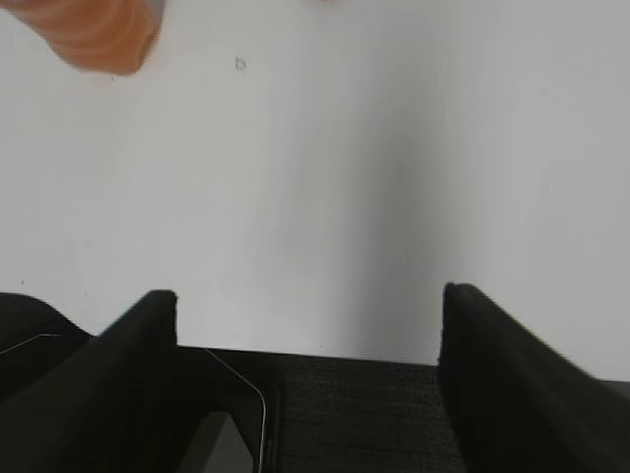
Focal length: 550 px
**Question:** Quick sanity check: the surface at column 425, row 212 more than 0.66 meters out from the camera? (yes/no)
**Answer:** no

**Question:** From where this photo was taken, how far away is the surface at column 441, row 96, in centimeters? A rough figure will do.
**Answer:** That's 35 centimeters.

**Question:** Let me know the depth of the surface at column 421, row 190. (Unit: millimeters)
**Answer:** The depth is 350 millimeters.

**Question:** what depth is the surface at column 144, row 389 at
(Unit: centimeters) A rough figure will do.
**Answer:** Around 10 centimeters.

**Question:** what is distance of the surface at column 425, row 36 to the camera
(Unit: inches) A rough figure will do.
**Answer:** 14 inches, roughly.

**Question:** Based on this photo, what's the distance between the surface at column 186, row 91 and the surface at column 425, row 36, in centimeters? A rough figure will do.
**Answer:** 16 centimeters or so.

